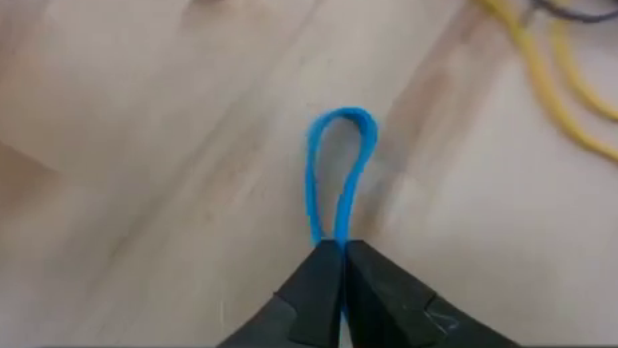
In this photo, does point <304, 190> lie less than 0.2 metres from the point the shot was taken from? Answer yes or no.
yes
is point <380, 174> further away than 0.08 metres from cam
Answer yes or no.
yes
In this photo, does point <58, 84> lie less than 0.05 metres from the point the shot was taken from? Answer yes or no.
no
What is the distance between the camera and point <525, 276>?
Its depth is about 0.126 metres.
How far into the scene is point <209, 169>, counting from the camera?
That's 0.119 metres.
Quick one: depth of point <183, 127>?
It's 0.119 metres away.
